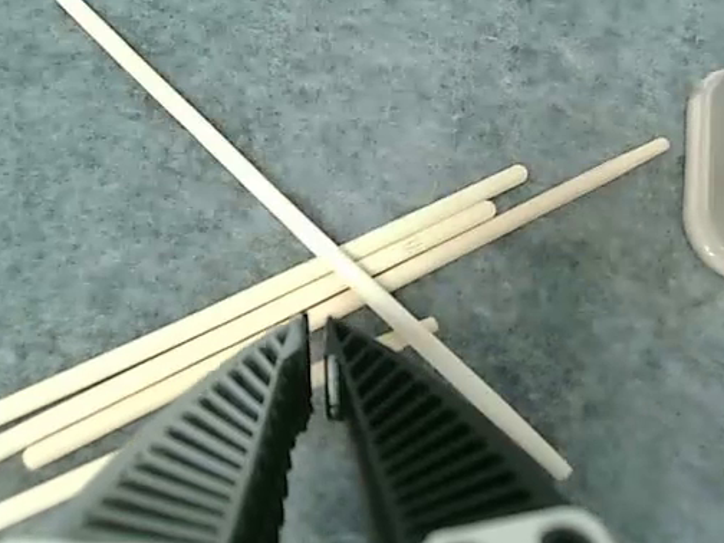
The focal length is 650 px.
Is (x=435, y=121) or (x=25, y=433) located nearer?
(x=25, y=433)

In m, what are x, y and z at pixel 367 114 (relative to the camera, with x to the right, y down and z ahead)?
(0.002, -0.047, 0.193)

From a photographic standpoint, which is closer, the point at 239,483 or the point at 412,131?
the point at 239,483

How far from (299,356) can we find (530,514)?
0.174 feet

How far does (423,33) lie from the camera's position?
8.06 inches

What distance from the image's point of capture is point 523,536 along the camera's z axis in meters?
0.076

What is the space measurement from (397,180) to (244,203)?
0.044 meters

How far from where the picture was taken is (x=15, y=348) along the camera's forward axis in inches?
6.45

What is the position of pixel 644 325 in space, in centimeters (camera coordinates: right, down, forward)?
(7.9, 1.5, 18.0)

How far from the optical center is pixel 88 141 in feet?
0.599

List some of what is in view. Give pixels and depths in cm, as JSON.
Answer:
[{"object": "loose wooden chopsticks", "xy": [424, 231], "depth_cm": 17.8}]

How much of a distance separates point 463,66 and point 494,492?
15.0 centimetres

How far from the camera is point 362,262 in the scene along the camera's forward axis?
17.4cm

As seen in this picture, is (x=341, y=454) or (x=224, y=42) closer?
(x=341, y=454)

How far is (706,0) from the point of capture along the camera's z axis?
22.0cm

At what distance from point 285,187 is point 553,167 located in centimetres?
8.1

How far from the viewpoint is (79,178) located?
0.588 ft

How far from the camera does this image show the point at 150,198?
0.179m
